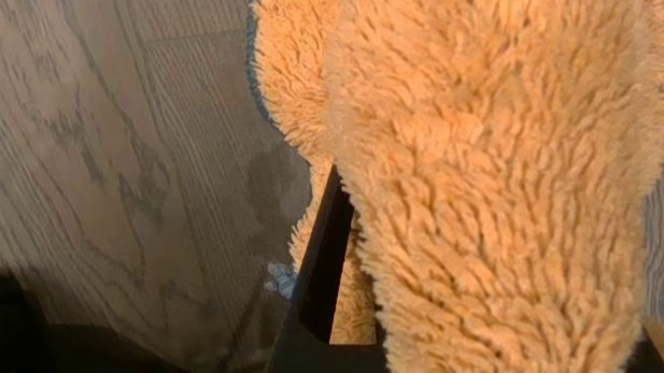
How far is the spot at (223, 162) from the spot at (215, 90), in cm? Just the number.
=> 5.5
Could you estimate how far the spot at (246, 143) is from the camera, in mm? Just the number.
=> 502
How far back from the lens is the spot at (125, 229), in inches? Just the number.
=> 21.3
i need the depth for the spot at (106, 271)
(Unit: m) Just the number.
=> 0.559
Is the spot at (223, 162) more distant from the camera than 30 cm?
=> Yes.
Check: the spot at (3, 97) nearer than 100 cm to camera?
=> Yes.
